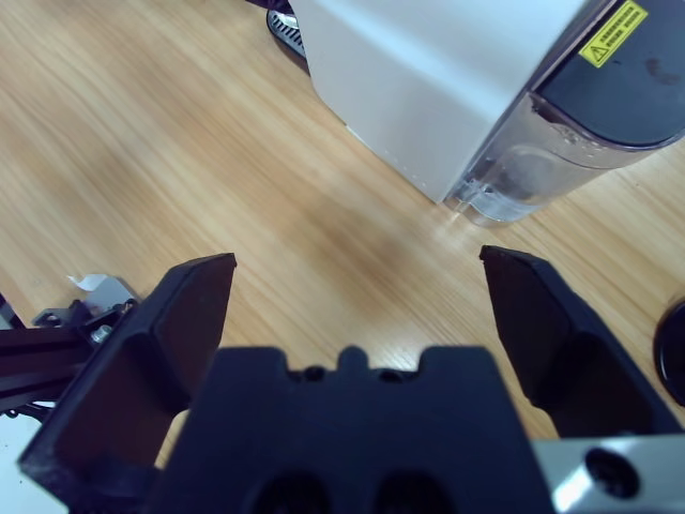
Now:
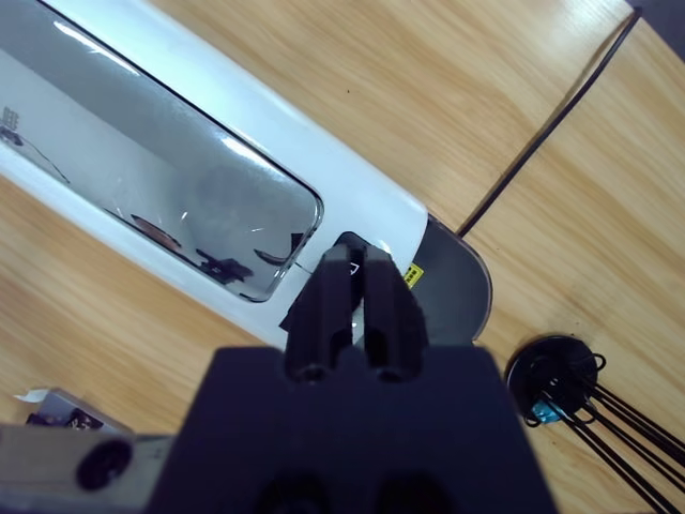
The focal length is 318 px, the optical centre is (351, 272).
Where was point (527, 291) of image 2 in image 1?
[673, 237]
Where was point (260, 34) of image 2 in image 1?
out of view
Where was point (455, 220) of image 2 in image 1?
hidden
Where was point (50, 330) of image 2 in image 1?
[139, 211]
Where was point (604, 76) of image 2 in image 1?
out of view
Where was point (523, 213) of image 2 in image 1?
[660, 152]
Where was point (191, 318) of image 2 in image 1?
[289, 217]
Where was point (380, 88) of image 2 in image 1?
hidden
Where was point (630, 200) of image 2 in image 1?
out of view
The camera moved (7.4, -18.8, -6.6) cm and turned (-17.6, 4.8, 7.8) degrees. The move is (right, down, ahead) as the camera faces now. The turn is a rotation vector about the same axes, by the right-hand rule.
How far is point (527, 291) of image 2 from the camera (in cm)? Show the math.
Same point in image 1: (673, 237)
Lens distortion: too large to triangulate
Depth by eye ≈ 35.9 cm
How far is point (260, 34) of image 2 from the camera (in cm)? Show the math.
Same point in image 1: out of view, so can't triangulate
Depth by eye ≈ 29.9 cm
